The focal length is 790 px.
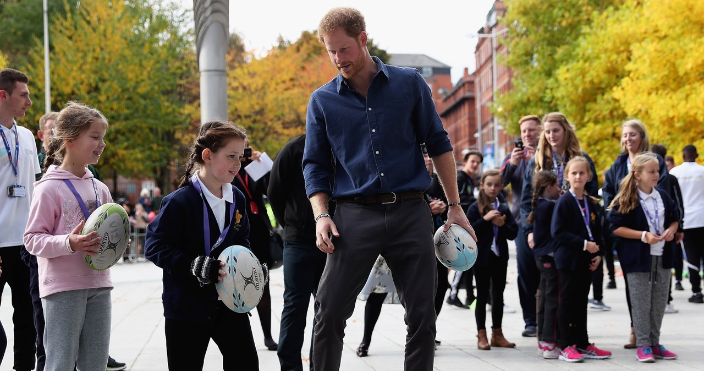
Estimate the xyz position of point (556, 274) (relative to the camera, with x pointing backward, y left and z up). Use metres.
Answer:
(-7.09, -1.84, -0.80)

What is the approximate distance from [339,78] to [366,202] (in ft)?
2.34

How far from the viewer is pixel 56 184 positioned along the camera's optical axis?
4.39 meters

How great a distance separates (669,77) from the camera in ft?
57.6

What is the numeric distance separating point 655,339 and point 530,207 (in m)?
1.74

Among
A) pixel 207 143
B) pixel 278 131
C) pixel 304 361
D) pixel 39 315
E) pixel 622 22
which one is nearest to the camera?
pixel 207 143

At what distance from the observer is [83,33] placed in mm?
32000

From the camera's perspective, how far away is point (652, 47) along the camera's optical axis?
17.4 metres

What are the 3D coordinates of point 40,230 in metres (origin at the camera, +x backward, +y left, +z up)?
(-4.29, 1.70, -0.24)

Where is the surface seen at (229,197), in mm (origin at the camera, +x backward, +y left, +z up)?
(-4305, 672, -68)

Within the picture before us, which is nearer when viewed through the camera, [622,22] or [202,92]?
[202,92]

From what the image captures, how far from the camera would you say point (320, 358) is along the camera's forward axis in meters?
4.25

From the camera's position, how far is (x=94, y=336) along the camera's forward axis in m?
4.41

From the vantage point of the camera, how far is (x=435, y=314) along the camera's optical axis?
14.4 ft

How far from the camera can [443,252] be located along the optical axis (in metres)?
4.41

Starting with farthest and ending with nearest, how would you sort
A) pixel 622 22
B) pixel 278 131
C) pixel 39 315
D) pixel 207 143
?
pixel 278 131, pixel 622 22, pixel 39 315, pixel 207 143

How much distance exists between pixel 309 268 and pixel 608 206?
321 cm

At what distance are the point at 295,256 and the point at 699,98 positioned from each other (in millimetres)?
12580

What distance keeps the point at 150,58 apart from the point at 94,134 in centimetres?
3021

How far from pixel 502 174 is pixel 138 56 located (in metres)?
26.9

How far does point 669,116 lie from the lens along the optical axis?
17016 millimetres

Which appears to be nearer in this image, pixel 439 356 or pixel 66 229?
pixel 66 229

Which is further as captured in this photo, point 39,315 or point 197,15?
point 197,15
